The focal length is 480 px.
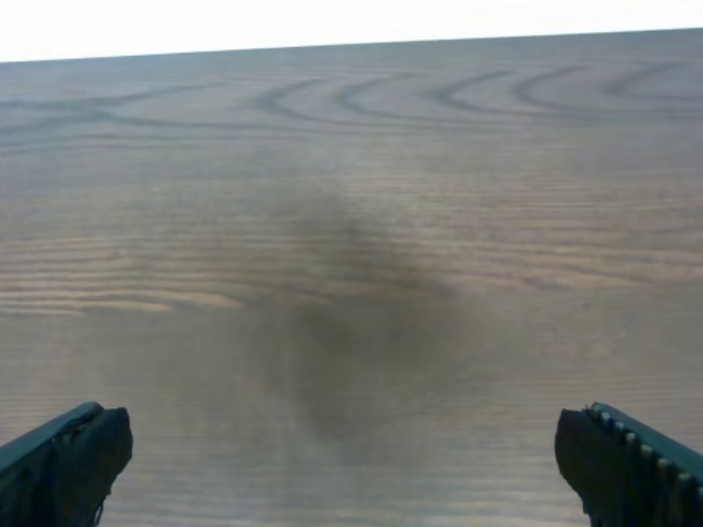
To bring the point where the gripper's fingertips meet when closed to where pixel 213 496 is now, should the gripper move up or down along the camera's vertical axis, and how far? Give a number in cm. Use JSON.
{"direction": "down", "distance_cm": 12.9}

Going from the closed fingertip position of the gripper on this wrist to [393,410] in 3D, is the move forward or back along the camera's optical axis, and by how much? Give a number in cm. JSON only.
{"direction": "forward", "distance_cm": 26.3}

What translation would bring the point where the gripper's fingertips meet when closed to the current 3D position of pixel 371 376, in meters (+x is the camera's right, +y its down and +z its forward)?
(0.017, 0.055, 0.276)

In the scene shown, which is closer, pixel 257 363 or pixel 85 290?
pixel 257 363

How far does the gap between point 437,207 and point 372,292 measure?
110 millimetres

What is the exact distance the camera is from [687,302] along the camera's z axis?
1.312 ft

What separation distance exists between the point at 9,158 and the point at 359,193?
14.69 inches

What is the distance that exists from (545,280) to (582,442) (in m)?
0.349

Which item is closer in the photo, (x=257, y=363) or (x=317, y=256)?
(x=257, y=363)

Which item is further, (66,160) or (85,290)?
(66,160)

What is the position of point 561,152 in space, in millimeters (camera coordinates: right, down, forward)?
(215, -113, 486)

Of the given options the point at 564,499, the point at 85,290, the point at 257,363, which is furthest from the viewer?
the point at 85,290

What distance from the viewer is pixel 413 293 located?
40.8 cm

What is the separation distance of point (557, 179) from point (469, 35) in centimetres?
23.4

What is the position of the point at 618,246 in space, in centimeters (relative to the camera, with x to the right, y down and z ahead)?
(24.1, -1.5, 42.9)

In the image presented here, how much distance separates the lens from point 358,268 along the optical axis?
0.421 metres

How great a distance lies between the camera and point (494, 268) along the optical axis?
1.374 ft

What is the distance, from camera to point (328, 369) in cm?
37.5

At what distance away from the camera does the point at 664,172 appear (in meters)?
0.472

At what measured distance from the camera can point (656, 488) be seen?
6.9 centimetres

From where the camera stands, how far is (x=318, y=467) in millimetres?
339

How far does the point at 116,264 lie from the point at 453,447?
1.070ft

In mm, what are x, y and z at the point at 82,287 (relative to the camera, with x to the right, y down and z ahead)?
(-237, 21, 416)

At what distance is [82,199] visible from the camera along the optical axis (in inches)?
18.33

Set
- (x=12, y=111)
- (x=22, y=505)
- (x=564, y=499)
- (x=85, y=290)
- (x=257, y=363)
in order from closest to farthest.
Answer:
(x=22, y=505) < (x=564, y=499) < (x=257, y=363) < (x=85, y=290) < (x=12, y=111)

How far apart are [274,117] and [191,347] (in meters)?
0.268

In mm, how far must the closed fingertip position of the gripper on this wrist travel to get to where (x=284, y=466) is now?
273
